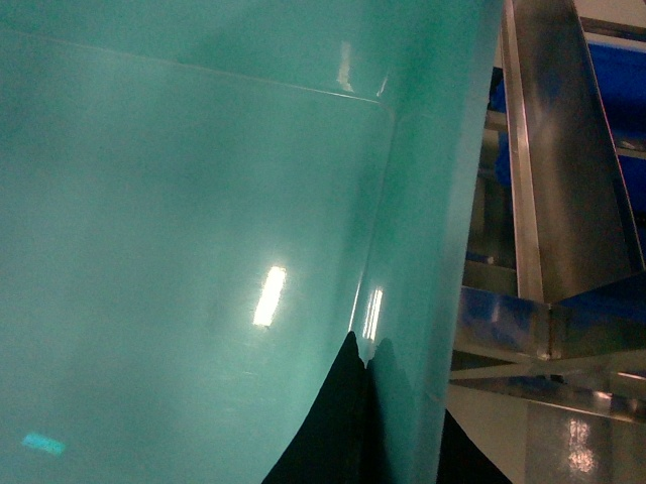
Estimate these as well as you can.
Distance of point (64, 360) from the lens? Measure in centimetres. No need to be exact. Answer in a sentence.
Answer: The distance from the camera to point (64, 360) is 16 centimetres.
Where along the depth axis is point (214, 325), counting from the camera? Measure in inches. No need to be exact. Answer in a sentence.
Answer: The distance from the camera to point (214, 325) is 6 inches.
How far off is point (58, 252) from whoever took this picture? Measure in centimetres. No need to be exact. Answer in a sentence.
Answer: Seen from the camera, point (58, 252) lies at a depth of 17 centimetres.
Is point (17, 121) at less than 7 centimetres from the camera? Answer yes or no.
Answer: no
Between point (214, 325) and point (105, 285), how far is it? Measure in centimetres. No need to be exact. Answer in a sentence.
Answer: The Euclidean distance from point (105, 285) to point (214, 325) measures 5 centimetres.
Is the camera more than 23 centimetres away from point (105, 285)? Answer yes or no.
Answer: no
